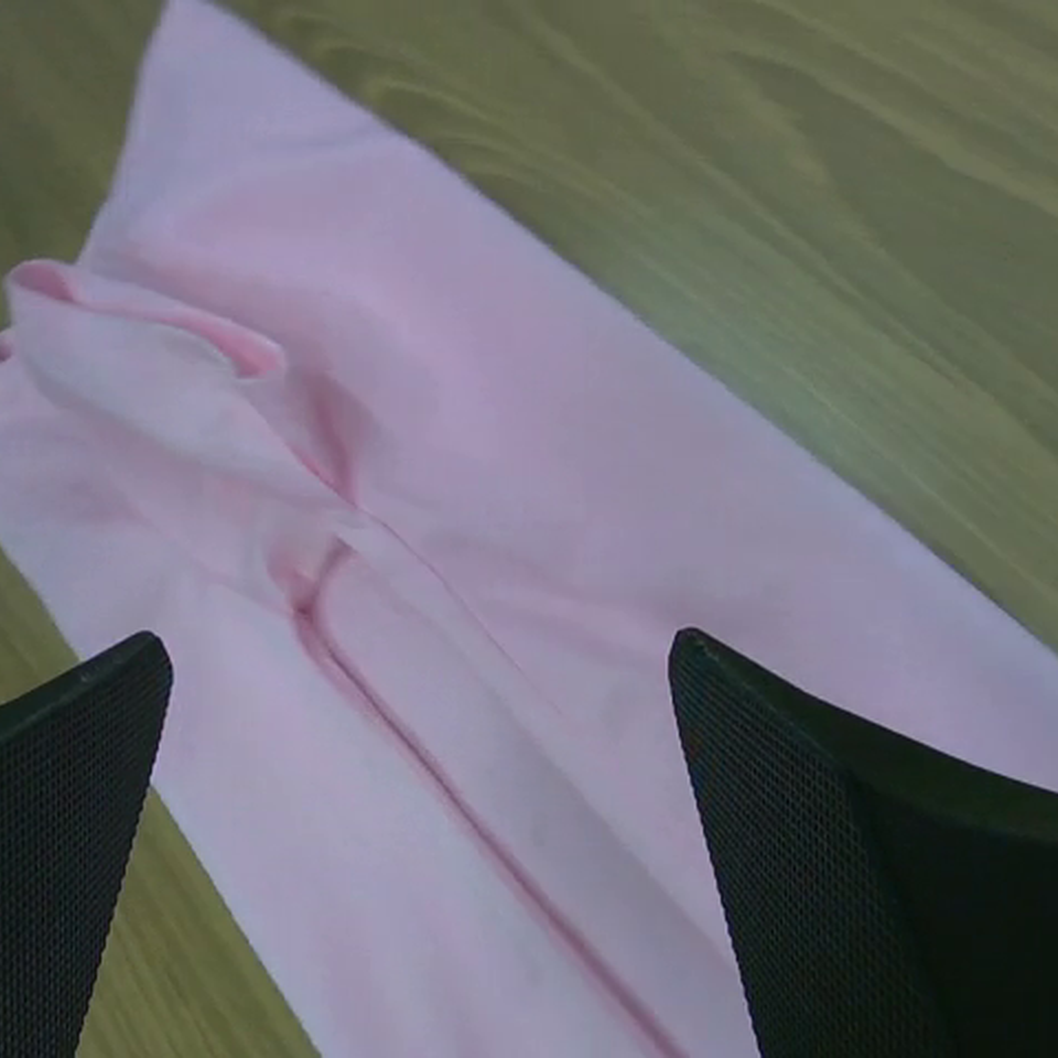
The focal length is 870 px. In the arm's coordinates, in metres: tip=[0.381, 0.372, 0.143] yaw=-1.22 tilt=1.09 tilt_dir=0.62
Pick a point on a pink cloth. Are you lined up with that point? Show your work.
Pink cloth: pixel (318, 430)
Where the gripper would land, going straight down: (613, 655)
Error right in the picture ≈ -0.099 m
Error up in the picture ≈ 0.079 m
Picture right, in the arm's axes = (cos(yaw), sin(yaw)) = (cos(-1.22), sin(-1.22)) = (0.344, -0.939)
Picture up, in the arm's axes = (-sin(yaw), cos(yaw)) = (0.939, 0.344)
Move = error right × picture right + error up × picture up = -0.099 × (0.344, -0.939) + 0.079 × (0.939, 0.344) = (0.040, 0.120) m
Goal = tip + move = (0.381, 0.372) + (0.040, 0.120) = (0.421, 0.492) m
Length of the move = √(0.040² + 0.120²) = 0.126 m
Lined up (within 0.02 m)? 0.126 ≥ 0.02, so no
